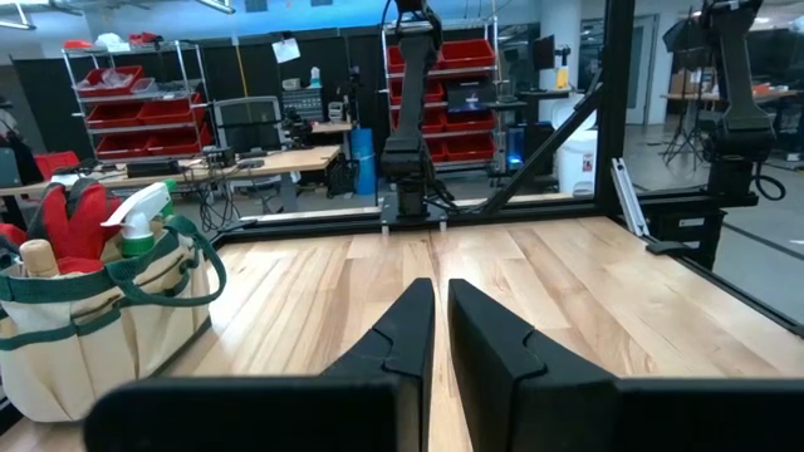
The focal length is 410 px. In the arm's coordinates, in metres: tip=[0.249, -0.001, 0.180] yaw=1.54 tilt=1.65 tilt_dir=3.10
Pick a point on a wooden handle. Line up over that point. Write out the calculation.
Wooden handle: at (38, 255)
Going straight down, the gripper lands: below the image
Error right in the image ≈ -0.300 m
Error up in the image ≈ 0.198 m
Image right, in the arm's axes = (cos(yaw), sin(yaw)) = (cos(1.54), sin(1.54)) = (0.031, 1.000)
Image up, in the arm's axes = (-sin(yaw), cos(yaw)) = (-1.000, 0.031)
Move = error right × image right + error up × image up = -0.300 × (0.031, 1.000) + 0.198 × (-1.000, 0.031) = (-0.207, -0.294) m
Target = tip + move = (0.249, -0.001) + (-0.207, -0.294) = (0.042, -0.295) m
Distance to move = √((-0.207)² + (-0.294)²) = 0.360 m
Lined up already (within 0.02 m)? 0.360 ≥ 0.02, so no
